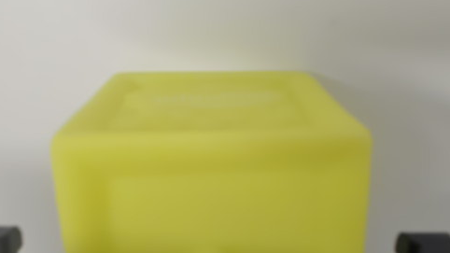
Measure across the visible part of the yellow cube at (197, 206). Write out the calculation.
Real size: about 5.2 cm
Edges: (59, 206), (366, 206)
Size in pixels = 366 - 59 = 307 px
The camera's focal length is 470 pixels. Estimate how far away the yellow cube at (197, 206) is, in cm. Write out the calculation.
Distance from the camera = focal length * real size / size in pixels = 470 * 5.2 / 307 = 8.0 cm
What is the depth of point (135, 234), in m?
0.08
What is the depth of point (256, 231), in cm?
8.3
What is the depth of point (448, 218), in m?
0.14
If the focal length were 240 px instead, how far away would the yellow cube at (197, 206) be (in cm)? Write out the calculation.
Distance from the camera = focal length * real size / size in pixels = 240 * 5.2 / 307 = 4.1 cm
